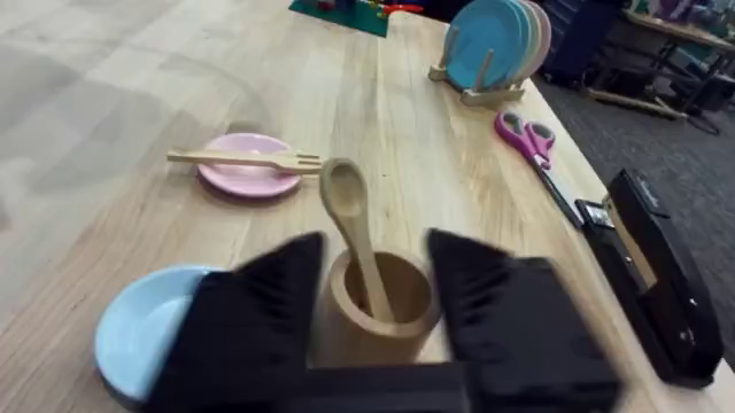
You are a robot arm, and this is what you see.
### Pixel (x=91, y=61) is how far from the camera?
Approx. 39.7 cm

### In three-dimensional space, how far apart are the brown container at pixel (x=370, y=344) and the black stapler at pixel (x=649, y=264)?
Approx. 25.1 cm

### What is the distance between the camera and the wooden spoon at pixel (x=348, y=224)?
Approx. 21.5 cm

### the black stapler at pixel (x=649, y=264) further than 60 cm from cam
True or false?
False

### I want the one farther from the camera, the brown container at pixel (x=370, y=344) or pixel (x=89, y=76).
Pixel (x=89, y=76)

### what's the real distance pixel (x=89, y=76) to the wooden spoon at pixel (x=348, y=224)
Approx. 31.6 cm

